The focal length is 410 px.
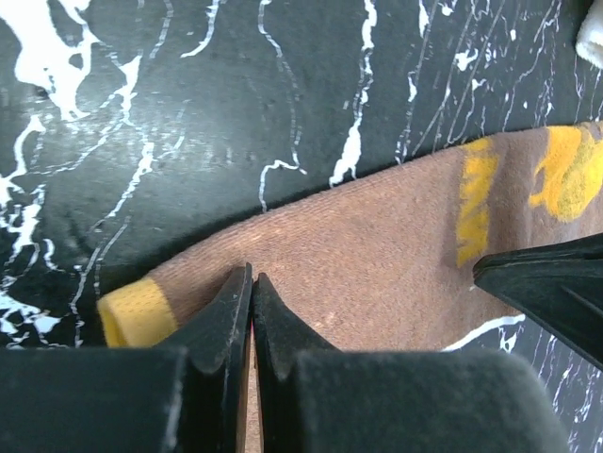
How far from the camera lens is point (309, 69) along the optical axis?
16.6cm

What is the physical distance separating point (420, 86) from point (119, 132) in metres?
0.154

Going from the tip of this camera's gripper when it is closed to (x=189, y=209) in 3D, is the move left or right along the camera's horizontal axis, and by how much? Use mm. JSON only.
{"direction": "left", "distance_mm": 21}

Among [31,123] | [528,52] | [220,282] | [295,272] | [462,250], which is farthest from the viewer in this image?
[528,52]

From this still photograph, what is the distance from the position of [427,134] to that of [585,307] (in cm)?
11.6

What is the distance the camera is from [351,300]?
7.63 inches

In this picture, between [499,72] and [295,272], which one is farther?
[499,72]

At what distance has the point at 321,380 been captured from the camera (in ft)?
0.109

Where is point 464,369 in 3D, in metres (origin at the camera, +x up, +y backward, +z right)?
(-0.012, -0.034, 0.013)

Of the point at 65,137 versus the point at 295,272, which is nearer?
the point at 65,137

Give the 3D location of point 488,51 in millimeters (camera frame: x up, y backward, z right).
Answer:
(101, -247, 107)

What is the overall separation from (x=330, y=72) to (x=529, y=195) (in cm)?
18.6

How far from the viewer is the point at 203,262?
0.136 meters

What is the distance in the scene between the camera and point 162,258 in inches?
5.42

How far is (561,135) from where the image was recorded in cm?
30.1

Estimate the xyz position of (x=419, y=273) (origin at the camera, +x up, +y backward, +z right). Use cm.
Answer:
(-2.5, -22.6, 6.3)

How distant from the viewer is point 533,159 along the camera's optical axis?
0.282m

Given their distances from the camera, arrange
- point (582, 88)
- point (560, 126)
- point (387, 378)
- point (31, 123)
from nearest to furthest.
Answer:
point (387, 378)
point (31, 123)
point (560, 126)
point (582, 88)

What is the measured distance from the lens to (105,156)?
120 millimetres

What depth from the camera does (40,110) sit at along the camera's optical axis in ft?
0.349

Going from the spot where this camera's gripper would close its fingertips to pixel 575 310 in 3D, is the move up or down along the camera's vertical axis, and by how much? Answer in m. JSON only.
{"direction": "down", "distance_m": 0.022}

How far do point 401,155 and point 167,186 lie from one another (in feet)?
0.412

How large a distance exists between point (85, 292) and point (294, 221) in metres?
0.079

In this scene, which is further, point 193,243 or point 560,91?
point 560,91

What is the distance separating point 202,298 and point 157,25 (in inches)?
3.54

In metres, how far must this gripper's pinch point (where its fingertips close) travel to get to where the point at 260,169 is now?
0.044

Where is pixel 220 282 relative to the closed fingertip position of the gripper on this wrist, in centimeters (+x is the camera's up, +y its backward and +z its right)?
(0.0, 0.6, -1.0)
